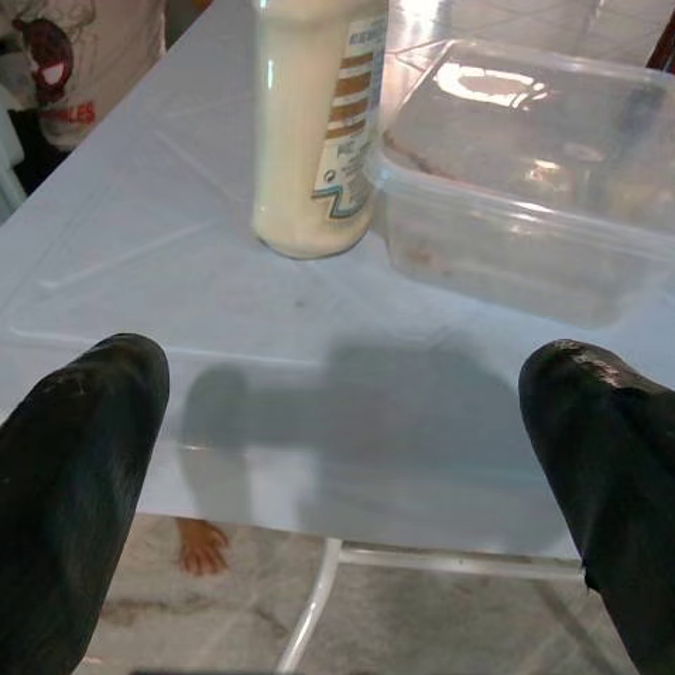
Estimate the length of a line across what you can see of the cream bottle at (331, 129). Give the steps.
Actual span: about 4.3 cm
Endpoints: (257, 128), (374, 130)
Span in the image = sqrt((374 - 257)^2 + (130 - 128)^2) = 117 px
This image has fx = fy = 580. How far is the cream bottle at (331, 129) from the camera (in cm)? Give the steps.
Depth = focal length * actual span / span in the image = 580 * 4.3 / 117 = 21.3 cm
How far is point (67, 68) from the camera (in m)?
0.90
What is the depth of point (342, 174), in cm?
20.9
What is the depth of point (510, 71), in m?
0.30
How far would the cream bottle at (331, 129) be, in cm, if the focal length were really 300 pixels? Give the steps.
Depth = focal length * actual span / span in the image = 300 * 4.3 / 117 = 11.0 cm
